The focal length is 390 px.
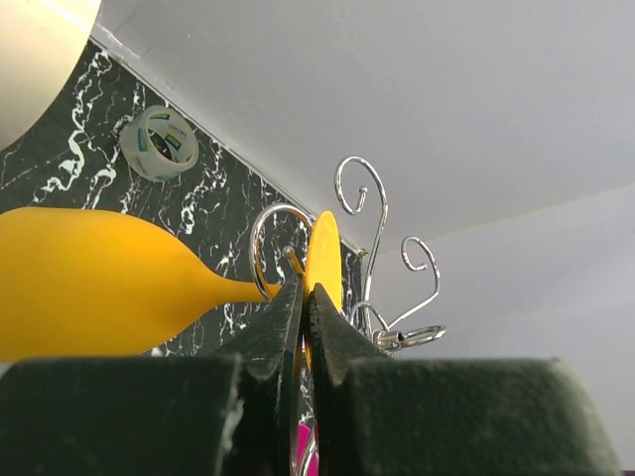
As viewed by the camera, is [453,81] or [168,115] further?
[453,81]

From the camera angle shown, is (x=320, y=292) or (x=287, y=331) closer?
(x=287, y=331)

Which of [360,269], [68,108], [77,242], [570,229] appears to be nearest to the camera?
[77,242]

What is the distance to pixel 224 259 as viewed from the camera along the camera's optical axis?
0.62 metres

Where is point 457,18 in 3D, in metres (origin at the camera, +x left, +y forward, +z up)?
(-0.206, 0.536, 0.310)

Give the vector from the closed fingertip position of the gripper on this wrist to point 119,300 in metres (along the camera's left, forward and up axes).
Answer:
(0.080, 0.017, -0.007)

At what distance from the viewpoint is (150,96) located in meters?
0.58

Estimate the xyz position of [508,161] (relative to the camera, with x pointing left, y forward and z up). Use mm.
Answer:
(-389, 759, 156)

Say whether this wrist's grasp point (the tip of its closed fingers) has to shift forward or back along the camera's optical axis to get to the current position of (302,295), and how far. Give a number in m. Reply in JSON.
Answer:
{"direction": "back", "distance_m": 0.022}

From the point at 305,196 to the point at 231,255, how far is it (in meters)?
0.28

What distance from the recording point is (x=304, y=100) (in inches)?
25.73

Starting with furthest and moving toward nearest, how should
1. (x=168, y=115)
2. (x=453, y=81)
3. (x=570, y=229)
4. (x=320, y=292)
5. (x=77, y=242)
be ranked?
(x=570, y=229) → (x=453, y=81) → (x=168, y=115) → (x=77, y=242) → (x=320, y=292)

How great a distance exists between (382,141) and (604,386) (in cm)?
57.4

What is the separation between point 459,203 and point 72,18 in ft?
2.64

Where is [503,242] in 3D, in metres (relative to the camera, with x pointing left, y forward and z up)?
(-0.443, 0.886, -0.004)

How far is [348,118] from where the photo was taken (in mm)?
686

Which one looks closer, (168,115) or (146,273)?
(146,273)

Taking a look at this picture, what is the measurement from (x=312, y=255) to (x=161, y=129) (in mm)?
499

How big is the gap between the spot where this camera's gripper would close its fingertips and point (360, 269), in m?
0.86

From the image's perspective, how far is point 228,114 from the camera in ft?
2.21

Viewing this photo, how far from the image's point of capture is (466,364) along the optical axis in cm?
3.3

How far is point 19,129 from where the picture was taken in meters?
0.28

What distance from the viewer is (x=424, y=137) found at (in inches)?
28.36

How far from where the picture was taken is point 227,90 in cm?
63.3

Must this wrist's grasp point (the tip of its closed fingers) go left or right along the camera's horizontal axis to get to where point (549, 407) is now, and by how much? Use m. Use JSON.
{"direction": "right", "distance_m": 0.021}

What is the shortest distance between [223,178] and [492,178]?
546 millimetres
